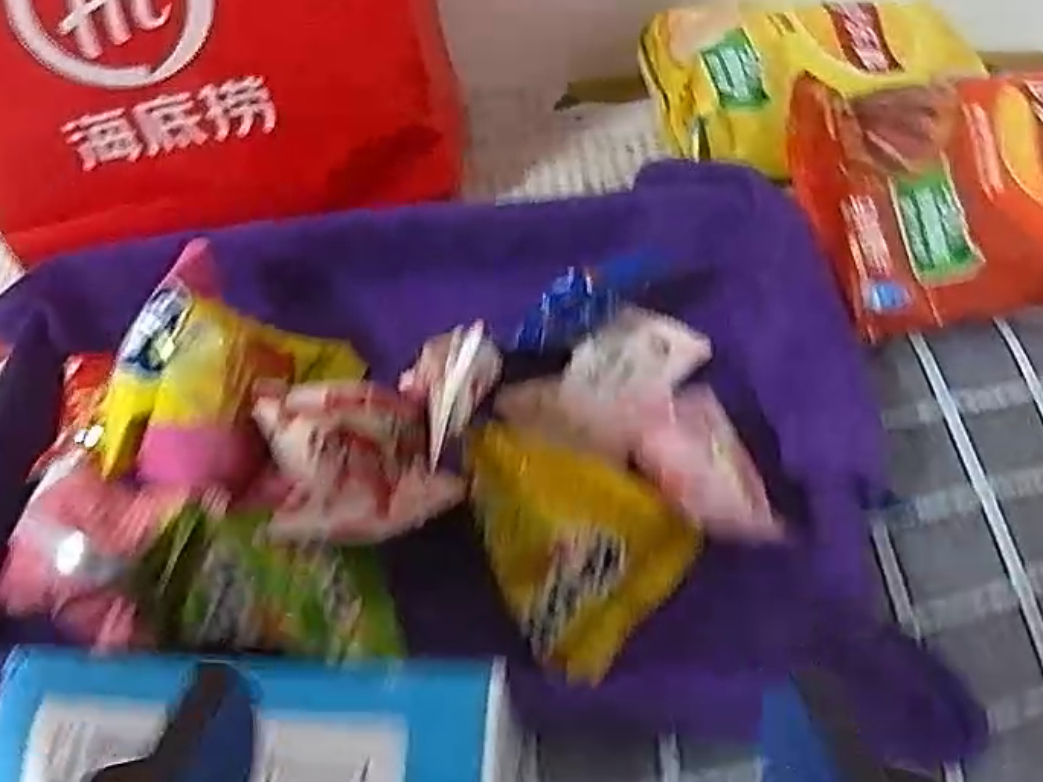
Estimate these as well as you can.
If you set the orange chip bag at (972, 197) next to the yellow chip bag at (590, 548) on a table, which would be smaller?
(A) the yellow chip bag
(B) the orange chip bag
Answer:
A
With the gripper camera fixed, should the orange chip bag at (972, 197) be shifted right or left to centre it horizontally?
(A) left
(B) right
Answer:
A
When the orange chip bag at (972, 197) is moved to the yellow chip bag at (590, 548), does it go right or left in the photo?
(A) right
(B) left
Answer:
B
